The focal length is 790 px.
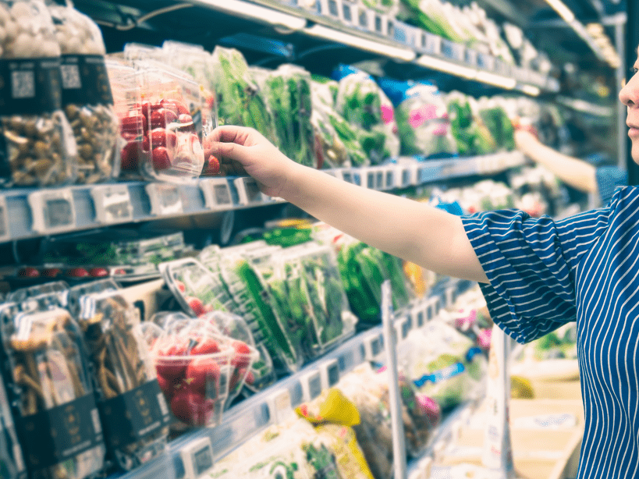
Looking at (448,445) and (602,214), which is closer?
(602,214)

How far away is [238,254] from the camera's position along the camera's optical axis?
6.95 feet

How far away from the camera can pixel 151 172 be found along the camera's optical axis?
4.65 ft

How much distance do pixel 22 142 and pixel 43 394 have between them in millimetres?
355

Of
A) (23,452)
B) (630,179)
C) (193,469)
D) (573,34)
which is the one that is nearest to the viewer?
(23,452)

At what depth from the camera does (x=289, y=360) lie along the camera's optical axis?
6.61 feet

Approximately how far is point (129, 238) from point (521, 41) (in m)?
3.96

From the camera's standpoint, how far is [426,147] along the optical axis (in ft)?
10.4

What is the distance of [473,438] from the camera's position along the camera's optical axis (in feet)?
9.63

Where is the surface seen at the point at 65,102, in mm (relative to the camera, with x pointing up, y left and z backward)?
(205, 375, -1240)

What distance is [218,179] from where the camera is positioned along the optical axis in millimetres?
1574

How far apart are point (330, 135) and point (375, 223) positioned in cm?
82

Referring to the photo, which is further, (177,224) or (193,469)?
(177,224)

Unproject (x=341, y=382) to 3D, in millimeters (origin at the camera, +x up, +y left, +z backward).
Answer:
(-455, -72, -2544)

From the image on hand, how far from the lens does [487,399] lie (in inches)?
95.9

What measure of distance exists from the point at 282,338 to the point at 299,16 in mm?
841

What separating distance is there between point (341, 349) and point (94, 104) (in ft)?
3.83

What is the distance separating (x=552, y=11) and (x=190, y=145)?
5.47m

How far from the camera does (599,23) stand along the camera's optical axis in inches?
255

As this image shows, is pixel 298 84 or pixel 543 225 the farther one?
pixel 298 84

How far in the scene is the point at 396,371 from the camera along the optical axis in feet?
6.40

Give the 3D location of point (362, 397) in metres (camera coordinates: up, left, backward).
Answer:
(-0.49, -0.14, -2.48)

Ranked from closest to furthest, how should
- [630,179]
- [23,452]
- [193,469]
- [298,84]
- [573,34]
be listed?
1. [23,452]
2. [193,469]
3. [298,84]
4. [630,179]
5. [573,34]
